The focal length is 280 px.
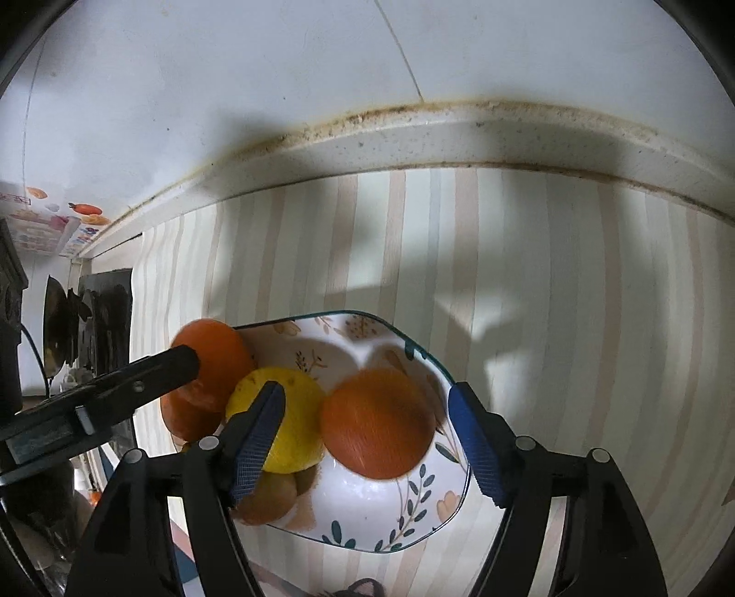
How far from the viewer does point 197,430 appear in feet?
0.57

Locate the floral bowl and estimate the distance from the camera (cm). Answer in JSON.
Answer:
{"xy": [453, 501], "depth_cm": 12.1}

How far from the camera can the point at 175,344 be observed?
155 millimetres

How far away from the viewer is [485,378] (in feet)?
0.48

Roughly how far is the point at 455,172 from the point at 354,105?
0.07 m

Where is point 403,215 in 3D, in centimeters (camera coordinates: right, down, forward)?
(2.3, -6.0, 16.9)

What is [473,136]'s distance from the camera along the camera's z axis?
0.13m

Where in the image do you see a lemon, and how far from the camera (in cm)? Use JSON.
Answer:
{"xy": [294, 413], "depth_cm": 13.0}

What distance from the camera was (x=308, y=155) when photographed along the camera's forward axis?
0.17 m

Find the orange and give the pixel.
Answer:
[378, 424]

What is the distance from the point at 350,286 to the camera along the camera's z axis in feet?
0.59

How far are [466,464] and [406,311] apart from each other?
0.09m

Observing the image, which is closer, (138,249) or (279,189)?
(279,189)

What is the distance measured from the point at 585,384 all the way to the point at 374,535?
0.516 feet

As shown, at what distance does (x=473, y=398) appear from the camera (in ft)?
0.32

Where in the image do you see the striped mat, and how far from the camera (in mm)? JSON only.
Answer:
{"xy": [528, 285], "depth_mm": 138}

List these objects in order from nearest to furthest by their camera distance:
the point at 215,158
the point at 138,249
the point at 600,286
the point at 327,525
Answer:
the point at 600,286
the point at 327,525
the point at 215,158
the point at 138,249

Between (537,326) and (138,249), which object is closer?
(537,326)

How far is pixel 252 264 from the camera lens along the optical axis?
21.6cm

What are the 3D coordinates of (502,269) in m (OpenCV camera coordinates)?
(0.076, -0.024, 0.145)
